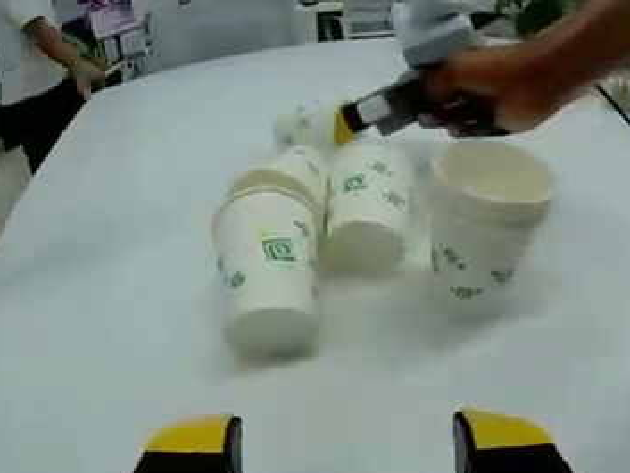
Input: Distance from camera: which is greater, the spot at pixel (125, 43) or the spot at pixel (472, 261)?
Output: The spot at pixel (125, 43) is further away.
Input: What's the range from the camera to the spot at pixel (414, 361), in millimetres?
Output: Looks like 210 mm.
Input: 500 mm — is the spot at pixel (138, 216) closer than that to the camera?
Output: yes
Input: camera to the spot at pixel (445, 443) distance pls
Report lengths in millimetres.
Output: Its depth is about 167 mm.
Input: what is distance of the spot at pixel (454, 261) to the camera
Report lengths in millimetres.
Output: Its depth is about 203 mm.
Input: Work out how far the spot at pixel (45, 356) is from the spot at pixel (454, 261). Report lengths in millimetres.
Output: About 297 mm apart.
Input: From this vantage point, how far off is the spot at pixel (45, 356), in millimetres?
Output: Roughly 226 mm.
